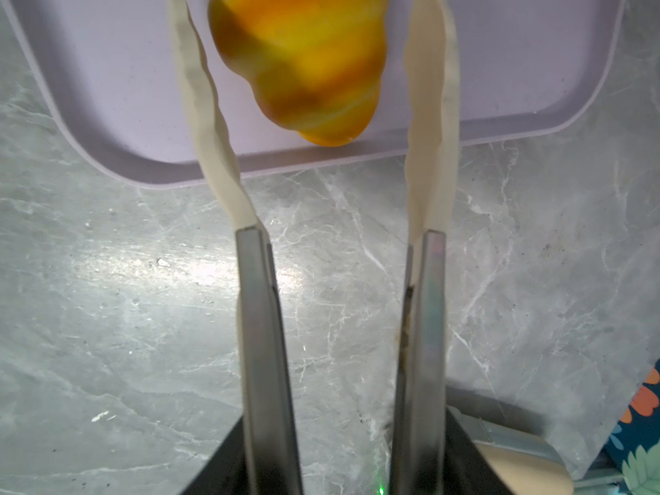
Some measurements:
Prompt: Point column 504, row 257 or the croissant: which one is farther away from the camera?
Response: Of point column 504, row 257 and the croissant, the more distant from the viewpoint is point column 504, row 257.

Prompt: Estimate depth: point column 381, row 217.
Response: Point column 381, row 217 is at a depth of 16.7 centimetres.

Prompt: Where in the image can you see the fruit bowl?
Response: I don't see any fruit bowl in this image.

